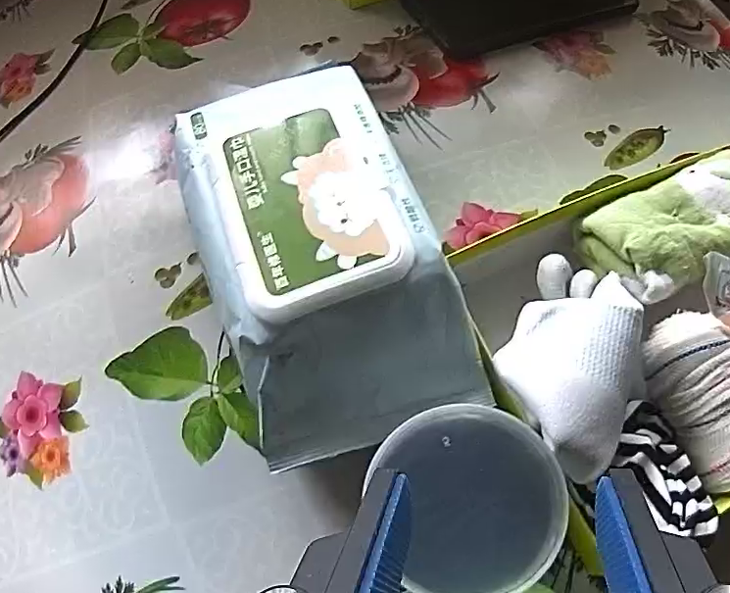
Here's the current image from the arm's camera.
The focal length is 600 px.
Query: Locate the worktop and estimate the distance from the camera (inches).
Result: (13, 225), 12 in
